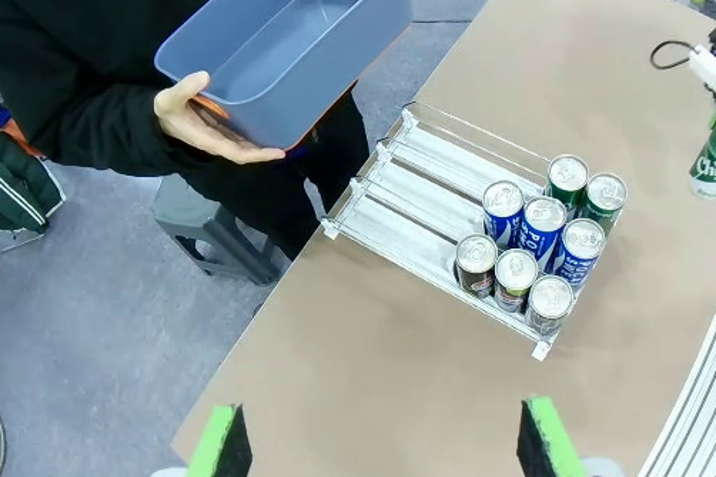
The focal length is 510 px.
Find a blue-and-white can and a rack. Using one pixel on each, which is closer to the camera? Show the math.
Blue-and-white can: pixel (545, 212), depth ≈ 59.2 cm
Rack: pixel (412, 207), depth ≈ 77.8 cm
Depths: 59.2 < 77.8
Answer: blue-and-white can
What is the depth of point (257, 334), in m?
0.757
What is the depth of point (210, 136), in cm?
51.9
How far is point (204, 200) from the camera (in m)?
1.452
